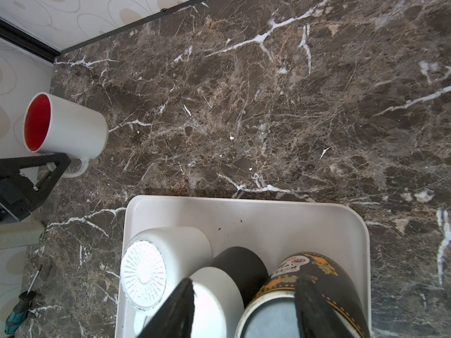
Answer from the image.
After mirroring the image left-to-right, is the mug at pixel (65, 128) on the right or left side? right
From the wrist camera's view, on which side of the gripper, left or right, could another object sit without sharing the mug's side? right
